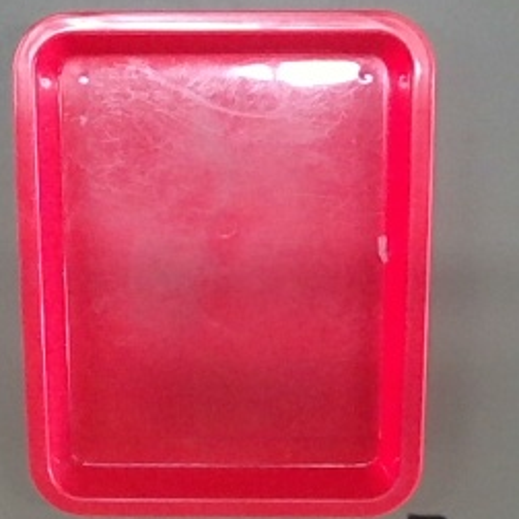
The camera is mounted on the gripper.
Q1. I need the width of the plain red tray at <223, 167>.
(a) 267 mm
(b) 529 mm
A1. a

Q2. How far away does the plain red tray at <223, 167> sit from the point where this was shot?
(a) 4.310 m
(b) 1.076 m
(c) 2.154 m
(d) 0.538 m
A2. d

